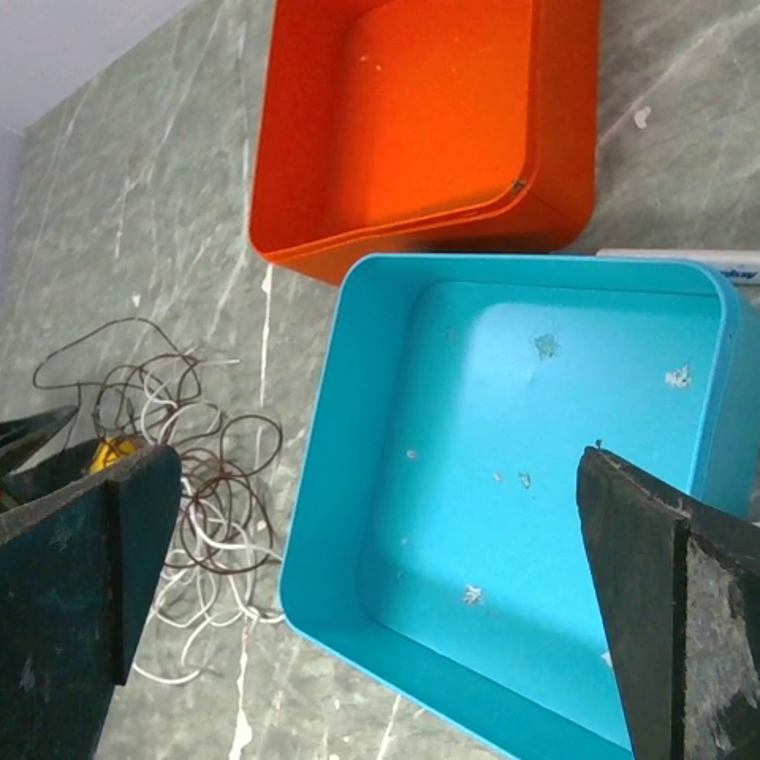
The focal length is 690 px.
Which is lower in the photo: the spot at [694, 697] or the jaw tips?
The spot at [694, 697].
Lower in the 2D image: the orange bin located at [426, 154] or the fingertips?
The fingertips.
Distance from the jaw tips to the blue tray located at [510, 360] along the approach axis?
5.5 inches.
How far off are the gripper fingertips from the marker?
7.4 inches.
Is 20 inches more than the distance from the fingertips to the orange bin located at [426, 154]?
Yes.
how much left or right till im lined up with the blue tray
Right: 2.2 inches.
